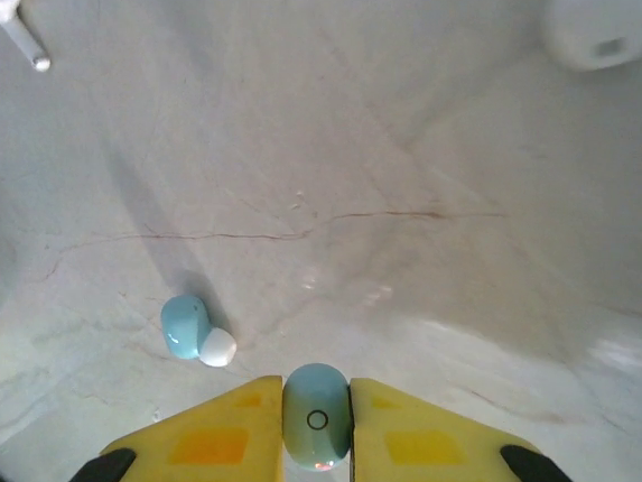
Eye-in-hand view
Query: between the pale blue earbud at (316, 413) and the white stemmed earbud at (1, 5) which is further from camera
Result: white stemmed earbud
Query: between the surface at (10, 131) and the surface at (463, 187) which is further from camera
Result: surface at (10, 131)
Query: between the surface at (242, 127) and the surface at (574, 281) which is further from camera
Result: surface at (242, 127)
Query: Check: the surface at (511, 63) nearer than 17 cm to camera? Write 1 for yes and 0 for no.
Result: 1
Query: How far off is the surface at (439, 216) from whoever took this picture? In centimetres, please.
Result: 9.8
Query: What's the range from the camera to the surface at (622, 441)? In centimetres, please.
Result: 9.6
